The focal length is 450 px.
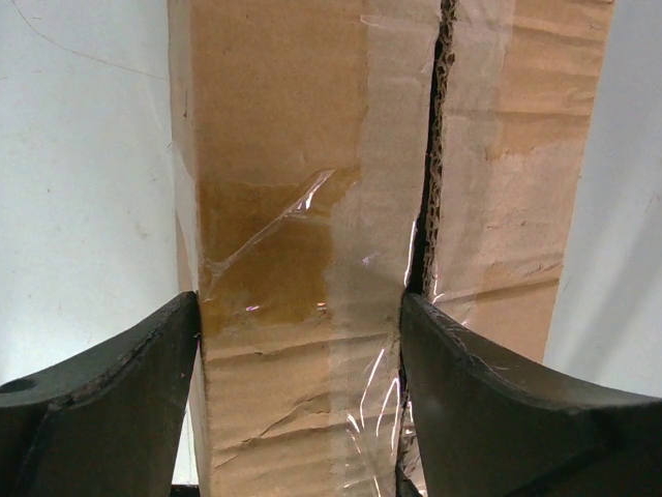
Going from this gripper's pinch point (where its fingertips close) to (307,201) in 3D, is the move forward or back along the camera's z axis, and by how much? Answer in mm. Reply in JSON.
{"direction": "back", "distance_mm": 26}

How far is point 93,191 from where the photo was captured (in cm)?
28.1

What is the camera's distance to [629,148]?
1.600ft

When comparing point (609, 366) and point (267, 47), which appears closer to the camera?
point (267, 47)

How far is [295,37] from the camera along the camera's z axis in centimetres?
11.0

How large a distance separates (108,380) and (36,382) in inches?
0.46

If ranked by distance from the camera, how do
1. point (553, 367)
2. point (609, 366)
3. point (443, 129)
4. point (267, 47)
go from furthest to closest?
1. point (609, 366)
2. point (553, 367)
3. point (443, 129)
4. point (267, 47)

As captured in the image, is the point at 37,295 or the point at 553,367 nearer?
the point at 37,295

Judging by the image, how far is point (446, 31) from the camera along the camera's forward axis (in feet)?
0.414

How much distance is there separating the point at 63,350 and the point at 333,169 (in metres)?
0.275

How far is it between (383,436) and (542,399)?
0.332 ft

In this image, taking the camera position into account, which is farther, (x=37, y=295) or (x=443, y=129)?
(x=37, y=295)

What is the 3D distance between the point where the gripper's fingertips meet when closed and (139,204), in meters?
0.195

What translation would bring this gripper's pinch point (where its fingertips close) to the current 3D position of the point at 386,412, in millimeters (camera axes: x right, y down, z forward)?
(29, 39, 5)

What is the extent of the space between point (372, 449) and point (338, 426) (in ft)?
0.063

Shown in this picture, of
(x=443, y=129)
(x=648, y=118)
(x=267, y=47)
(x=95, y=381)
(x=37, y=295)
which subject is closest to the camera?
(x=95, y=381)

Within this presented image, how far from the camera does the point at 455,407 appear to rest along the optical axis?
0.316ft

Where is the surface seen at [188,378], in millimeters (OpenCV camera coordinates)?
(-42, 38, 129)

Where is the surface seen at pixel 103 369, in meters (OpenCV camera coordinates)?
(-0.043, 0.023, 0.082)

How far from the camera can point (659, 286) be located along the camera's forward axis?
0.586m

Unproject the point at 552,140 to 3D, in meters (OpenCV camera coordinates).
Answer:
(0.076, -0.037, 0.156)

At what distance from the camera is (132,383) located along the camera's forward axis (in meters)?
0.087

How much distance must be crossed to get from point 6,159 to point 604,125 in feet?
1.707

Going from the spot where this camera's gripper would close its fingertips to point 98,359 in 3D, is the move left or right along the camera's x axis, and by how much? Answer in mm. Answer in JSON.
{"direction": "left", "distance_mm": 37}

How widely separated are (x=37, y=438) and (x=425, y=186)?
0.115 metres

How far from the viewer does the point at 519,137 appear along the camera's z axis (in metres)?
0.148

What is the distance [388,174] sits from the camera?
130 mm
